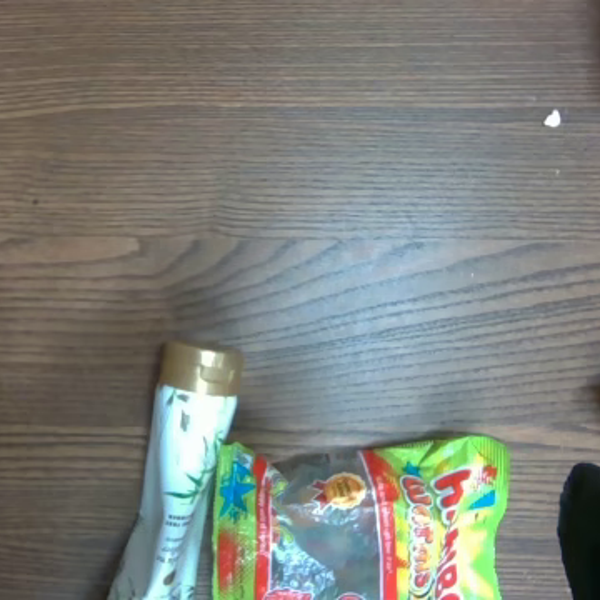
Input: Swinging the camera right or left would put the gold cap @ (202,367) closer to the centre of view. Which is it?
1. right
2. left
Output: 2
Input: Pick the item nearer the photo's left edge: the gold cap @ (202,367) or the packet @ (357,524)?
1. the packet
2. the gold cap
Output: 2
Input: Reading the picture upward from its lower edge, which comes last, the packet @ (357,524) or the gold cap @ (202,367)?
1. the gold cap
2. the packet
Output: 1
